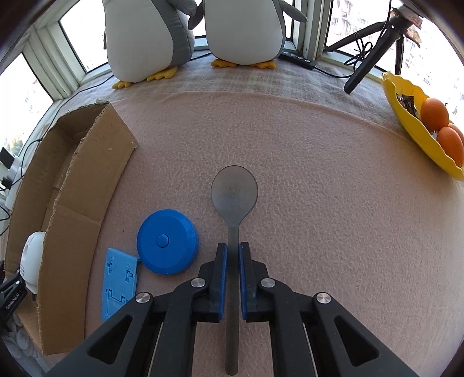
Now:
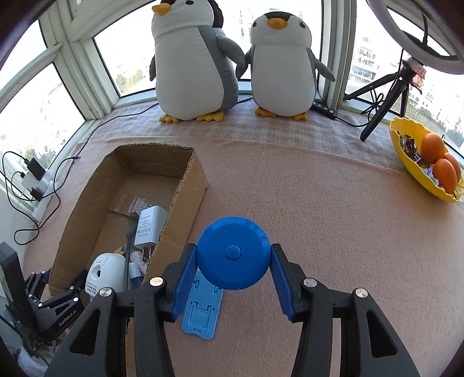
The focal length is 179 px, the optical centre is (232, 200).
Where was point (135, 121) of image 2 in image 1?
[93, 93]
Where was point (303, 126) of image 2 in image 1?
[269, 74]
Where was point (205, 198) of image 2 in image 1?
[132, 161]
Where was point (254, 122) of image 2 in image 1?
[208, 73]
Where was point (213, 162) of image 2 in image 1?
[149, 120]
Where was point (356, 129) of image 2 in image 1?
[339, 80]
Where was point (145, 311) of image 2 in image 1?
on the gripper
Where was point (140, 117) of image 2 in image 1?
[99, 88]
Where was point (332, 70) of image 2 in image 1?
[306, 14]
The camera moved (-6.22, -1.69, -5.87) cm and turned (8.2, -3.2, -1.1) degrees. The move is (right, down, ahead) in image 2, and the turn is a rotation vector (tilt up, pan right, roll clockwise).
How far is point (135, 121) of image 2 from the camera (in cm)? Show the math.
In image 1: (93, 93)
Lens distortion: too large to triangulate
Estimated depth: about 39.3 cm
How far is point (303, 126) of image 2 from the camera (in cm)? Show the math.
In image 1: (269, 74)
Lens distortion: too large to triangulate
Estimated depth: about 29.6 cm
